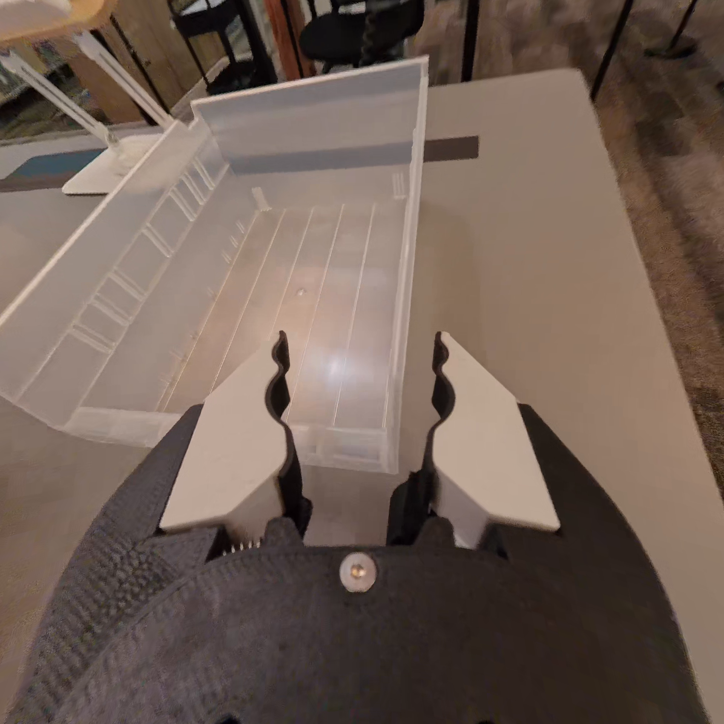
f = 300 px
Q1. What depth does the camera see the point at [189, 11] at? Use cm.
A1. approximately 141.2 cm

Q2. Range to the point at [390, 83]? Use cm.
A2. approximately 23.5 cm

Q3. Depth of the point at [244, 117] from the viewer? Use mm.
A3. approximately 269 mm

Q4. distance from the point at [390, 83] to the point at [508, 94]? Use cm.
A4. approximately 25.6 cm

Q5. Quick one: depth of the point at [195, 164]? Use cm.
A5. approximately 27.0 cm

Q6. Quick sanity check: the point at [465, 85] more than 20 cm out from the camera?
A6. yes

